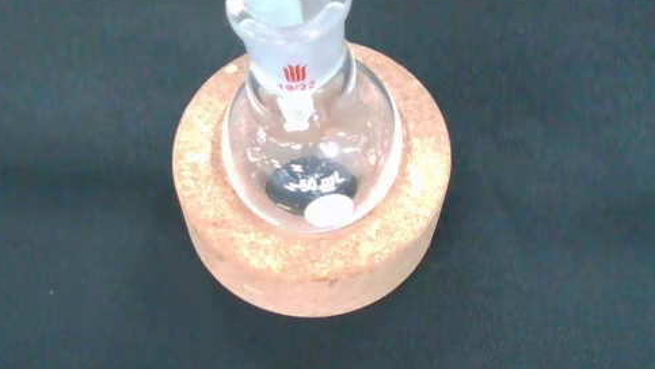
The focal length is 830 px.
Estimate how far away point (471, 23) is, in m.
0.282
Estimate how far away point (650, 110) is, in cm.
26.7
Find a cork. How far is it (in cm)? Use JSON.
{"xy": [330, 274], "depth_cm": 22.1}
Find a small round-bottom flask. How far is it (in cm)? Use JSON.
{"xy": [312, 125], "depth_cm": 20.8}
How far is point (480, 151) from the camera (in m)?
0.264
